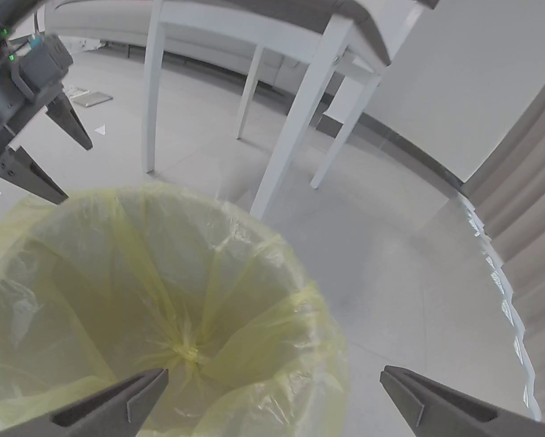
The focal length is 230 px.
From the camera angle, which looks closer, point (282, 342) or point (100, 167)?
point (282, 342)

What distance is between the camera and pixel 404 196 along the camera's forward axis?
1.043 m

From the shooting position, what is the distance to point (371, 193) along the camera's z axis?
35.88 inches

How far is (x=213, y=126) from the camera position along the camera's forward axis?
875 millimetres

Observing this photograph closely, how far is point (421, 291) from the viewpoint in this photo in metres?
0.581

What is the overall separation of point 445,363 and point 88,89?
168.3 centimetres

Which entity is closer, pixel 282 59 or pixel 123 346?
pixel 123 346

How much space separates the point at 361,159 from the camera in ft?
3.794

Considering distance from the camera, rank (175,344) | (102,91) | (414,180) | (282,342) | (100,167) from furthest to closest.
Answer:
(414,180), (102,91), (100,167), (175,344), (282,342)

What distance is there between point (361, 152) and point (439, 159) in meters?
1.005

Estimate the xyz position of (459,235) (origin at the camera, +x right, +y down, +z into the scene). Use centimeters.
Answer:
(100.5, 5.6, 103.1)

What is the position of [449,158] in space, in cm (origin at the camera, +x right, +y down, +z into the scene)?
(145.5, -55.2, 163.2)

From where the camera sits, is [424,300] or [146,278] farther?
[424,300]

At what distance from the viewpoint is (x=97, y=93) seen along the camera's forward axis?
32.75 inches

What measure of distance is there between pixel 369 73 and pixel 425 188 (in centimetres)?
108.5

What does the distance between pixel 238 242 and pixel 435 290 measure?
729 millimetres

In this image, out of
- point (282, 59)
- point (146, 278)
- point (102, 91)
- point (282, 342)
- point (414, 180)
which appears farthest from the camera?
point (414, 180)

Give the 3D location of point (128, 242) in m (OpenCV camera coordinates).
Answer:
(-0.127, 0.017, 0.183)

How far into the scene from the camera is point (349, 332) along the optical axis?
41.1 cm

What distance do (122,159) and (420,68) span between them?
192.5 centimetres

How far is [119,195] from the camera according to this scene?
0.164m

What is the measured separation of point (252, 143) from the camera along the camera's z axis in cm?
85.9

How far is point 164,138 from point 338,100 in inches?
34.96
